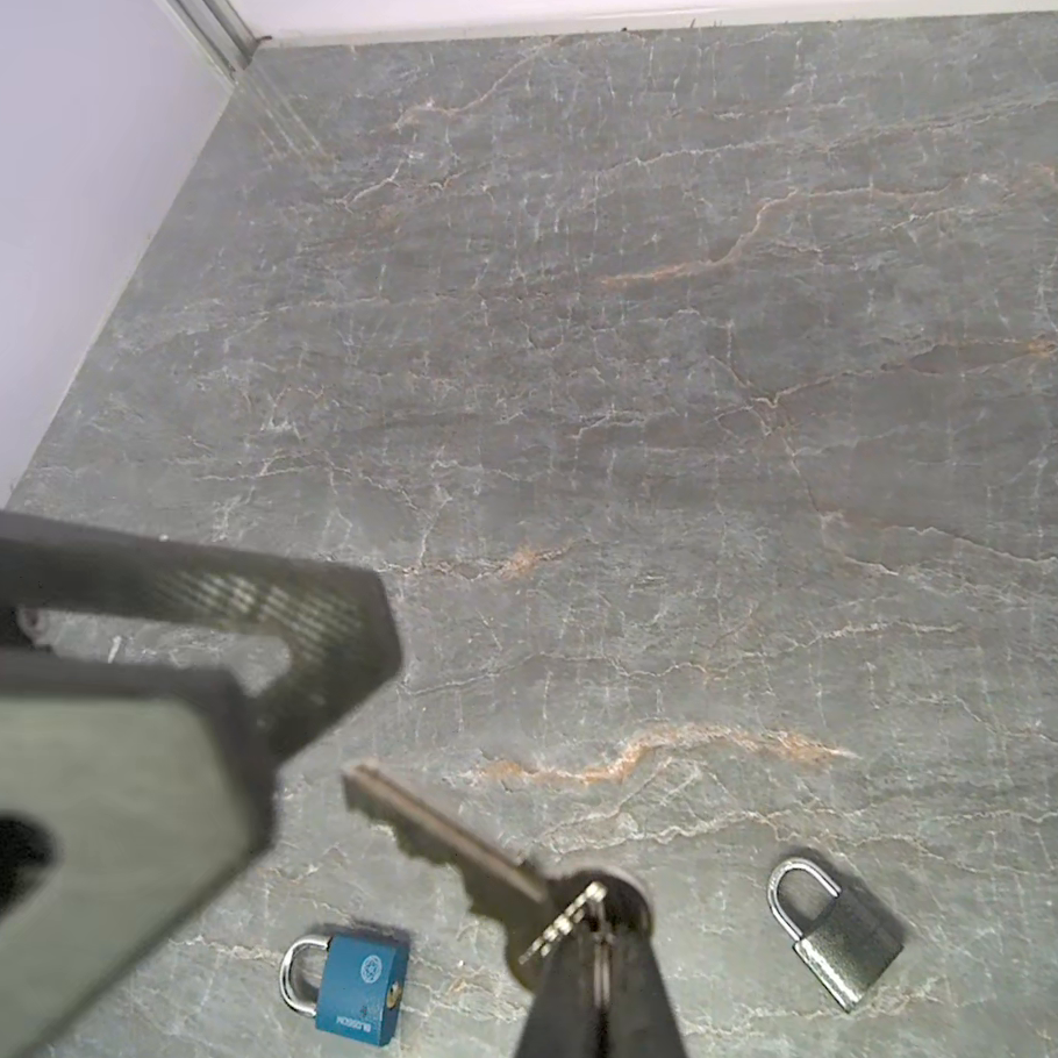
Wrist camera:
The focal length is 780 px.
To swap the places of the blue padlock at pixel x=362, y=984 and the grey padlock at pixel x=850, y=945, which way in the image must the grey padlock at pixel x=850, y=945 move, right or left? left
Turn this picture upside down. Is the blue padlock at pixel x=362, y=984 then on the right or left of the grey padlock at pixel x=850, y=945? right
